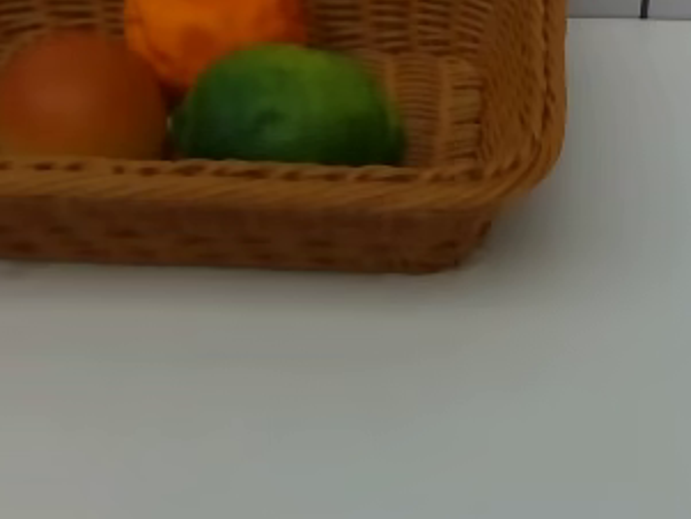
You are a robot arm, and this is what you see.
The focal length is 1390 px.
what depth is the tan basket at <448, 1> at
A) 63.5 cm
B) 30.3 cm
A) 63.5 cm
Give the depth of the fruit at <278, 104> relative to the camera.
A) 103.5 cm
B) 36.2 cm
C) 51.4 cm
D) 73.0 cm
C) 51.4 cm
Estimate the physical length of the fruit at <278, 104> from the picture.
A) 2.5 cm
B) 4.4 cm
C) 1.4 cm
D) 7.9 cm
D) 7.9 cm
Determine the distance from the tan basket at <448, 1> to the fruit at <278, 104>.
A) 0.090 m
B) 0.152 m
B) 0.152 m
